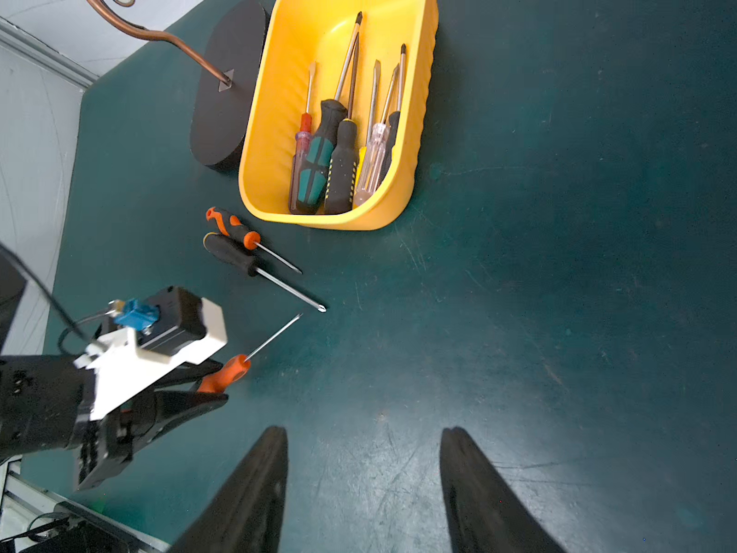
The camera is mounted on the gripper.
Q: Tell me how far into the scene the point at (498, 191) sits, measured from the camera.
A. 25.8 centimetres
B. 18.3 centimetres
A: A
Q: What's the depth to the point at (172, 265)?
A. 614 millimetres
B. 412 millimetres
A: B
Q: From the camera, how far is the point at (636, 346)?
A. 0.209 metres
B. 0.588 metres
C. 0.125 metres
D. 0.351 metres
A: A
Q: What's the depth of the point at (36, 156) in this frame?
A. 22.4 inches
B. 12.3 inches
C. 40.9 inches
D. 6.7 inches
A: A
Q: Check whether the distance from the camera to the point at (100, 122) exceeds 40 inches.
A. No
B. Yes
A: A
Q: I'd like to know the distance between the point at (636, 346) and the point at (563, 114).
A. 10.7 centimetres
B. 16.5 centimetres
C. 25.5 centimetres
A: B
